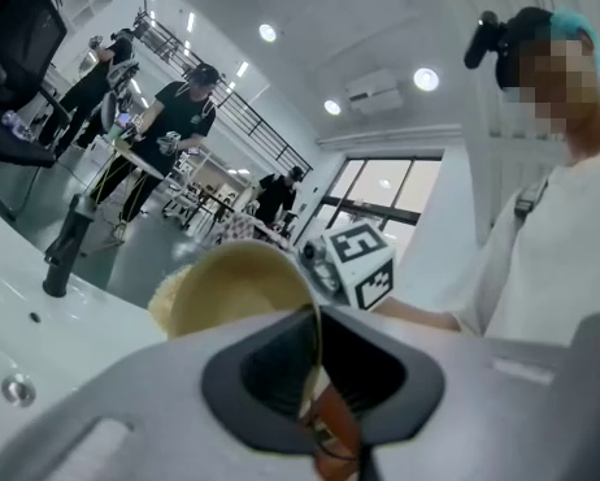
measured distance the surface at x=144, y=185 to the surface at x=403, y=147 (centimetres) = 561
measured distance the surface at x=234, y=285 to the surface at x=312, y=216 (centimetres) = 627
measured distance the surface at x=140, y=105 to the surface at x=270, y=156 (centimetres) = 436
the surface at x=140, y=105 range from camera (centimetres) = 402
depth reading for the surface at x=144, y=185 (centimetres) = 116
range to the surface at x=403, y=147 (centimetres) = 455
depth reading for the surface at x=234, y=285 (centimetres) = 14
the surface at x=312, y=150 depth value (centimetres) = 659
